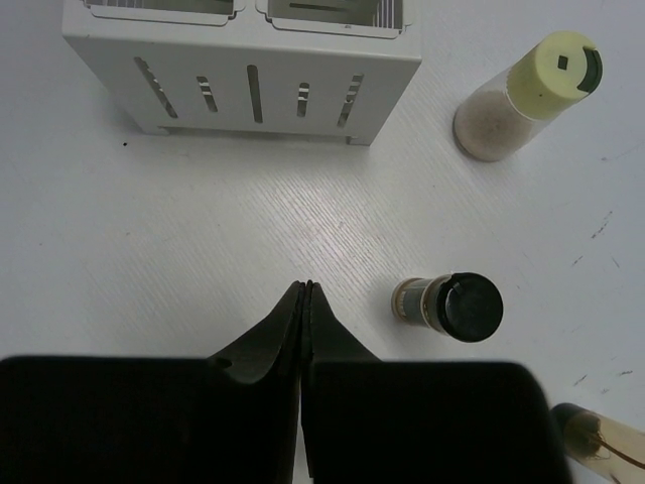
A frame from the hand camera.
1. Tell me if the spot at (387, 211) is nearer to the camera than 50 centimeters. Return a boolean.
true
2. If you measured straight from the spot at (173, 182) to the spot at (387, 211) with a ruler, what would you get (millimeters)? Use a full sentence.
The segment joining the spot at (173, 182) and the spot at (387, 211) has a length of 179 millimeters.
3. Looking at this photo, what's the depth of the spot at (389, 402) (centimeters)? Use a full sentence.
In this image, the depth of the spot at (389, 402) is roughly 3.1 centimeters.
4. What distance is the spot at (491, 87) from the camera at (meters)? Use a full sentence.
Relative to the camera, the spot at (491, 87) sits at a depth of 0.300 meters.
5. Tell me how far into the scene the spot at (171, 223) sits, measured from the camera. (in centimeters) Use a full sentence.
The spot at (171, 223) is at a depth of 31.8 centimeters.
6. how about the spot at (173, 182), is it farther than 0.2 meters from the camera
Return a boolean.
true
